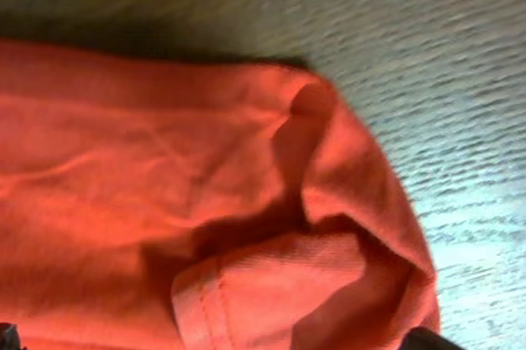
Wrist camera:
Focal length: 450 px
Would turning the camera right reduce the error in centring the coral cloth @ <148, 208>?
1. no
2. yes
1
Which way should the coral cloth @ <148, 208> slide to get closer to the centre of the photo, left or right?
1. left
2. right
2
